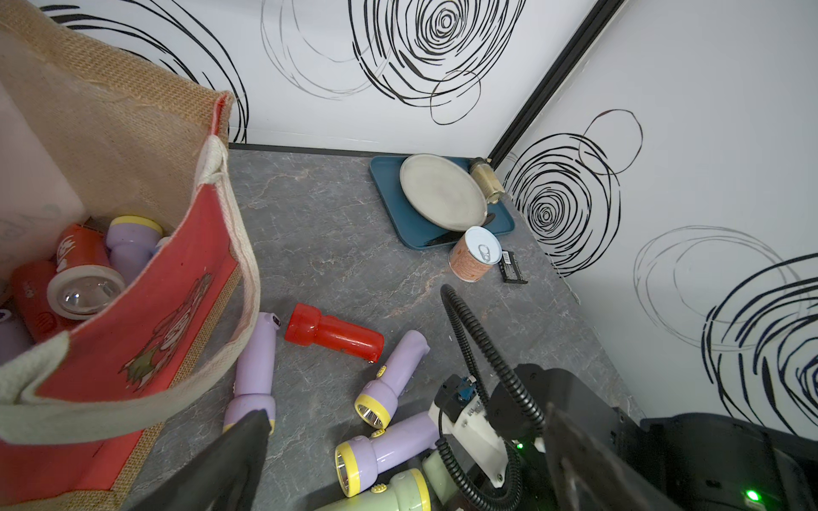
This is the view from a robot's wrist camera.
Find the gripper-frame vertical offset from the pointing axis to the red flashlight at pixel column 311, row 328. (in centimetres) 13.7 centimetres down
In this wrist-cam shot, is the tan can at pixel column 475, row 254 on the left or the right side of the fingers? right
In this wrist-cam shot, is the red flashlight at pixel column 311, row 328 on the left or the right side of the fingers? left
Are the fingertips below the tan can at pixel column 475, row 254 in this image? yes
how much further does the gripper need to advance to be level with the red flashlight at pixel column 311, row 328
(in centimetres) ~20.7 centimetres
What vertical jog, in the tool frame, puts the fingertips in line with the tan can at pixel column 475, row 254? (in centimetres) 12.5 centimetres down
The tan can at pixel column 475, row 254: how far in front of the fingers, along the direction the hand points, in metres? ~0.373 metres
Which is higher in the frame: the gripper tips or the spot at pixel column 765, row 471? the gripper tips
